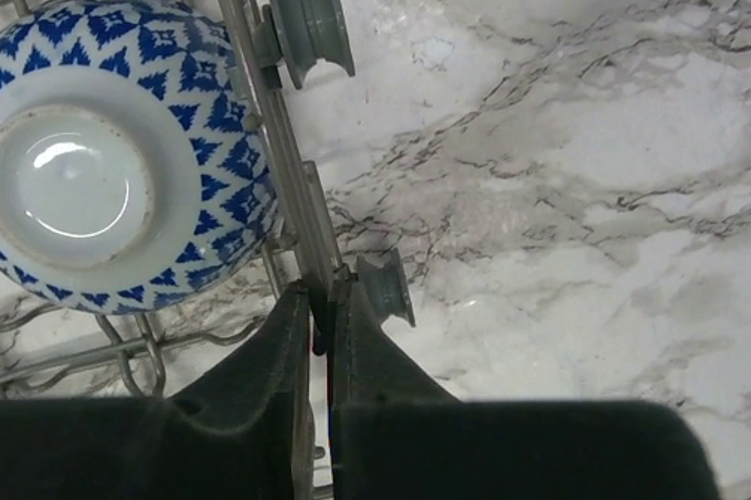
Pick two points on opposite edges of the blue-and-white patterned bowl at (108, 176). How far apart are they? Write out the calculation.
Actual size ≈ 9.6 cm
Edges: (53, 1), (148, 309)
Size in the image = √((148 - 53)² + (309 - 1)²) = 322 px
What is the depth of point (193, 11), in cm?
18.0
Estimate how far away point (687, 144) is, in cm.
23.3
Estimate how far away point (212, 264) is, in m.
0.187
